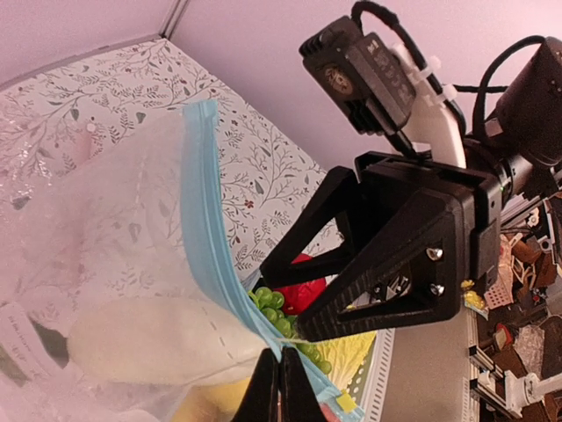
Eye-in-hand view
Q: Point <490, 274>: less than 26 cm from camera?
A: Yes
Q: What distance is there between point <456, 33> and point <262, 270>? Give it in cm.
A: 65.0
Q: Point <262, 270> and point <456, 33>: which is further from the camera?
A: point <456, 33>
